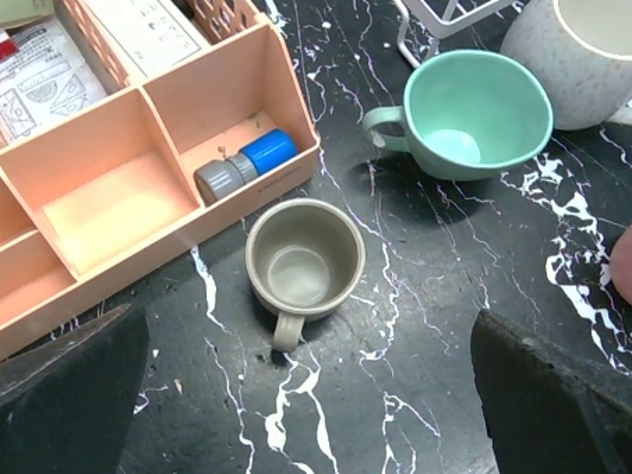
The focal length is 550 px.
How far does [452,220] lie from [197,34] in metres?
0.211

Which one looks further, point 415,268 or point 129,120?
point 415,268

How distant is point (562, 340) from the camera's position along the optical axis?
0.356m

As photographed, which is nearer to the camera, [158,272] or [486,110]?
[158,272]

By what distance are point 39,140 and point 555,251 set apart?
1.074 ft

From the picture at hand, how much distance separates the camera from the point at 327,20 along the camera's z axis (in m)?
0.426

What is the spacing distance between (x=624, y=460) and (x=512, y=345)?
4.4 centimetres

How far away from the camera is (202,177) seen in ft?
1.088

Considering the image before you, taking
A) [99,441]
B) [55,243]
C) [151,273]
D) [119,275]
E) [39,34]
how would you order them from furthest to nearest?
[39,34] > [151,273] > [119,275] > [55,243] > [99,441]

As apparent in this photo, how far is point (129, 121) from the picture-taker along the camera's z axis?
0.303m

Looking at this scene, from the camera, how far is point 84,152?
0.993ft

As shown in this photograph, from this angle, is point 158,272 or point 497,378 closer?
point 497,378

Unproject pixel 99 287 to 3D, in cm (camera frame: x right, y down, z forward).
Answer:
(-12.4, 2.9, 31.3)

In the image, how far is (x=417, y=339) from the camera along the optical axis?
346 millimetres

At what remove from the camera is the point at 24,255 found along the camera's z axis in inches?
11.62

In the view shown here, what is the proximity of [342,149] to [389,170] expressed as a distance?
36mm

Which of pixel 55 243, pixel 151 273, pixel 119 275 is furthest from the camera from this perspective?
pixel 151 273

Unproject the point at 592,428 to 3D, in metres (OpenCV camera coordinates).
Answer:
(0.042, 0.029, 0.083)

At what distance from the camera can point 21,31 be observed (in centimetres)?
36.8

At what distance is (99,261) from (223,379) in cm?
10.0

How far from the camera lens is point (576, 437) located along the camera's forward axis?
88mm

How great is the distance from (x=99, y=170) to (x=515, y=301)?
10.88 inches

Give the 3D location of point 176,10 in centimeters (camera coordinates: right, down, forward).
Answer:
(-9.2, -15.0, 36.4)
